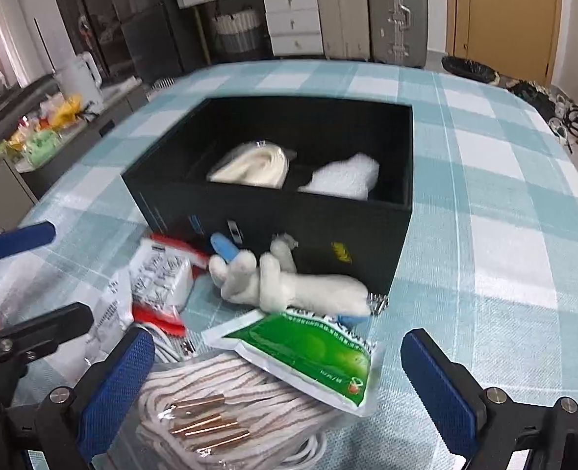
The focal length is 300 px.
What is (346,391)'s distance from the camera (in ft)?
0.339

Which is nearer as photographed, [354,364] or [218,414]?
[218,414]

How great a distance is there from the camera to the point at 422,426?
4.77 inches

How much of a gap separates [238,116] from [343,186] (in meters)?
0.113

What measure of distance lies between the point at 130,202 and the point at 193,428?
0.247 m

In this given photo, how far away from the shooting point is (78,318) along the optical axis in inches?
4.46

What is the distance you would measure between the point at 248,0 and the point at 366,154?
2328mm

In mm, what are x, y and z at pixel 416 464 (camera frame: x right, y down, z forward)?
(66, 113, 108)

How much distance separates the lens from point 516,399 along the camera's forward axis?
0.116 m

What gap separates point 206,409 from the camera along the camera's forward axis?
9.4 cm

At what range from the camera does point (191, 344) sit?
169 millimetres

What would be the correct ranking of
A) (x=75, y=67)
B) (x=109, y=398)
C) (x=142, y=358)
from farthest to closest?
(x=75, y=67) > (x=142, y=358) > (x=109, y=398)

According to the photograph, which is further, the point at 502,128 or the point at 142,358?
the point at 502,128

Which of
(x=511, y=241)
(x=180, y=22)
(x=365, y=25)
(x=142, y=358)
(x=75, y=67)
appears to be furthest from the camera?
(x=180, y=22)

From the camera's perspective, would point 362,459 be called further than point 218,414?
Yes

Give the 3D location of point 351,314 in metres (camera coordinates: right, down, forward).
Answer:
(0.033, 0.041, 0.150)

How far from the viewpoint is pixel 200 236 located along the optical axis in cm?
19.4

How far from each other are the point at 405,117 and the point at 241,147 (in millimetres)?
143

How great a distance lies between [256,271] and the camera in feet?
0.538

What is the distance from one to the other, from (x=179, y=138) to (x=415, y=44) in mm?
1776

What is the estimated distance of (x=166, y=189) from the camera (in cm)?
16.8

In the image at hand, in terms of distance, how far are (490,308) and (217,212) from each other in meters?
0.181

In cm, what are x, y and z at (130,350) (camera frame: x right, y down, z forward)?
(-5.3, 3.8, 8.6)
